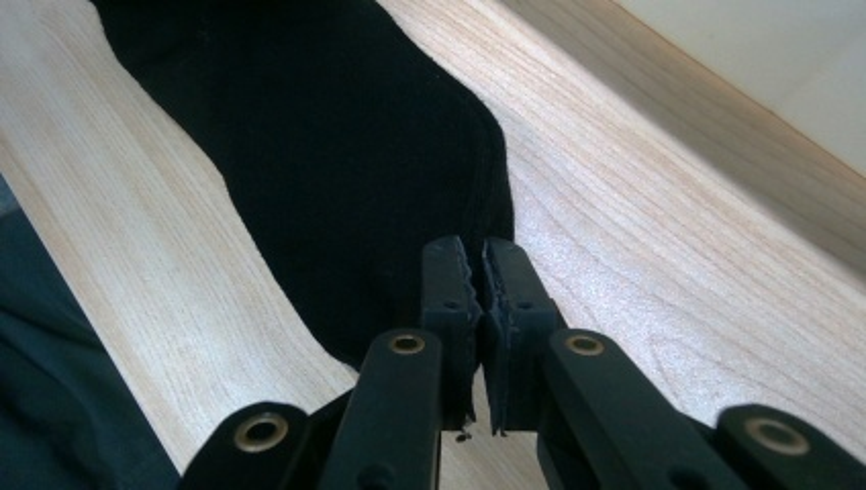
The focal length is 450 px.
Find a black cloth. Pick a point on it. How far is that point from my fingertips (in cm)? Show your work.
Where the fingertips would meet: pixel (467, 270), depth ≈ 11.2 cm
Black cloth: pixel (352, 145), depth ≈ 13.8 cm
Ahead = object depth − fingertip depth = 13.8 − 11.2 = 2.6 cm
Right of the fingertips ≈ -3.4 cm
Down from the fingertips ≈ -3.7 cm
Distance = √(ahead² + right² + down²) = √(2.6² + (-3.4)² + (-3.7)²) = 5.7 cm
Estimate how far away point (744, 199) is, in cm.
12.9
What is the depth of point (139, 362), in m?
0.151
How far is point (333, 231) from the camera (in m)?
0.133
